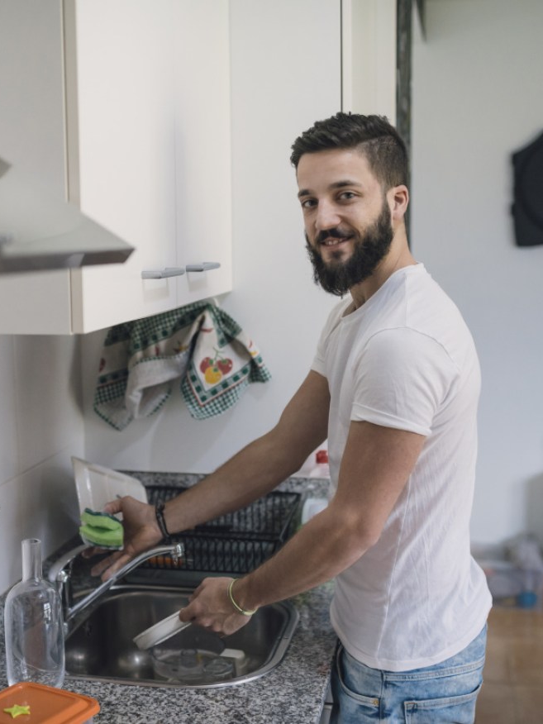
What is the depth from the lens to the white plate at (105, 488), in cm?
194.0
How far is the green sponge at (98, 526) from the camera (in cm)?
174.2
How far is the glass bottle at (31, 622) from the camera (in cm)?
139.1
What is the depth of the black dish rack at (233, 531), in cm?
185.6
